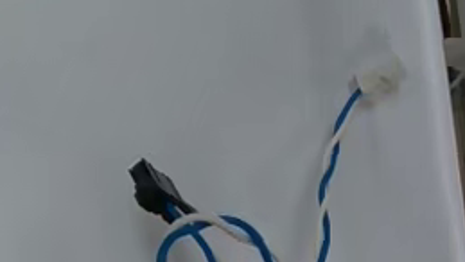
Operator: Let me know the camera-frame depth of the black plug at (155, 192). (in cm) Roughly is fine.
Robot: 13 cm.
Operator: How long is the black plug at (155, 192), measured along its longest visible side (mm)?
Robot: 13 mm.
